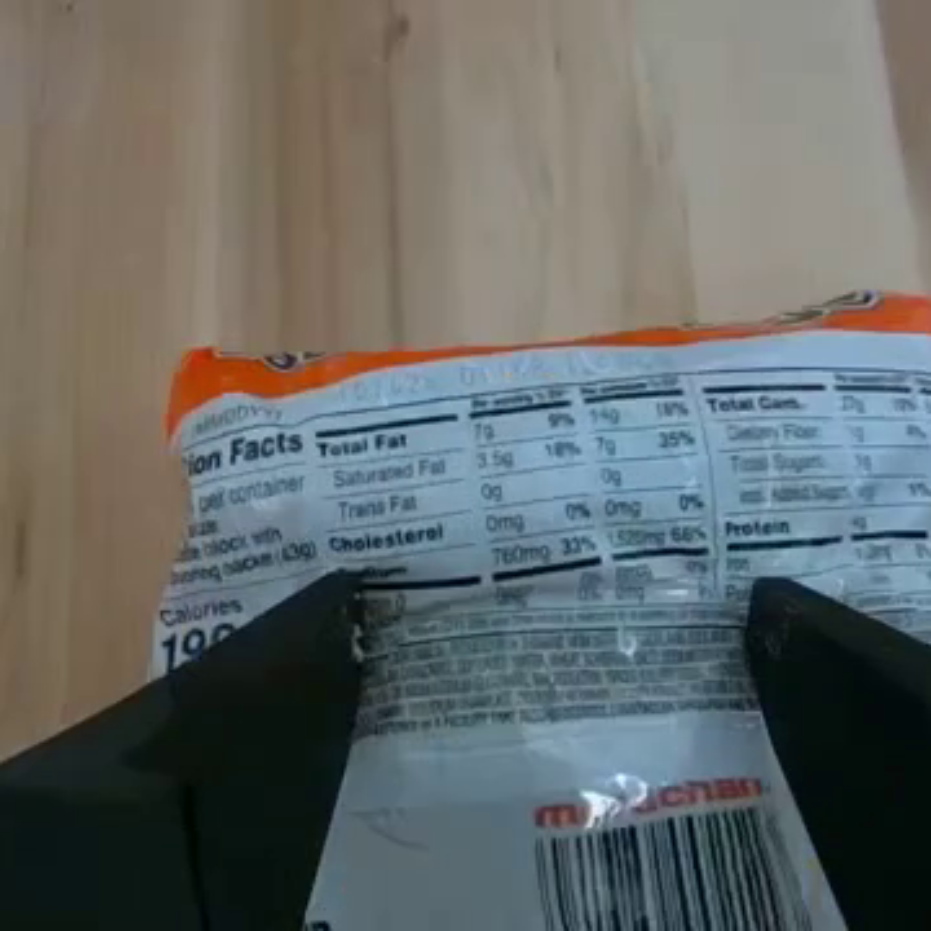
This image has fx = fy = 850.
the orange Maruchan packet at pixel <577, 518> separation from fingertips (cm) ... 1.3
